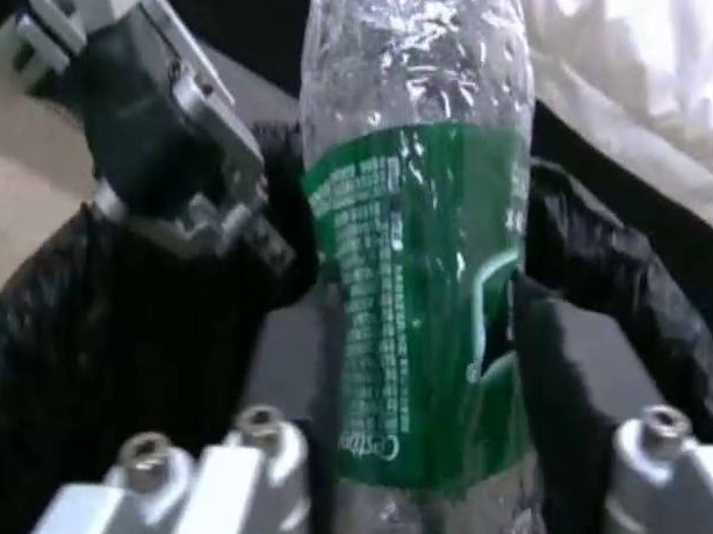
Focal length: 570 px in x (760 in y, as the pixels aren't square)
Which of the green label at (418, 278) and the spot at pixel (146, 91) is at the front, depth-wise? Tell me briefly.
The nearer one is the green label at (418, 278).

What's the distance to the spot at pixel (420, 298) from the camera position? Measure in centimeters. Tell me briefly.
Looks like 11.9 cm.

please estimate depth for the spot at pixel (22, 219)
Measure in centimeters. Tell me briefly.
That's 63.3 cm.

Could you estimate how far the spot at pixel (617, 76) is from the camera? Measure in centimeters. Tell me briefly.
Approximately 54.9 cm.

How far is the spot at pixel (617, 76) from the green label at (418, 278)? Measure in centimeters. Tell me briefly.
approx 51.3 cm

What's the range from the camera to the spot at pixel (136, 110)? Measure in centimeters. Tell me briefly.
Close to 16.9 cm.

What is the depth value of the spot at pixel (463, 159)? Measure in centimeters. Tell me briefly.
It's about 11.8 cm away.

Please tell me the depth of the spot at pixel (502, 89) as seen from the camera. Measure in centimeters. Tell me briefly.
Around 12.4 cm.

